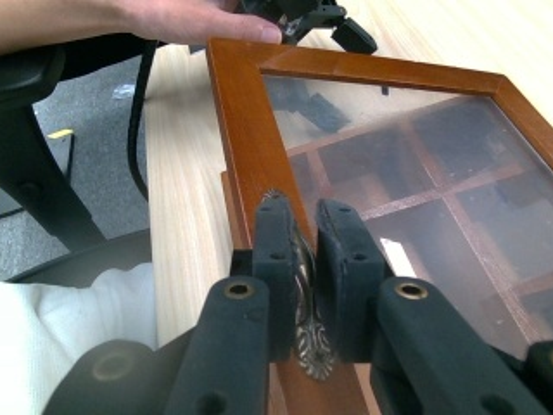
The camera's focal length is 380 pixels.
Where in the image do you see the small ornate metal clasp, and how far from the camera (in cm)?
(310, 344), 9.5cm
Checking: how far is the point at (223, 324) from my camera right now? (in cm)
Approx. 6.1cm
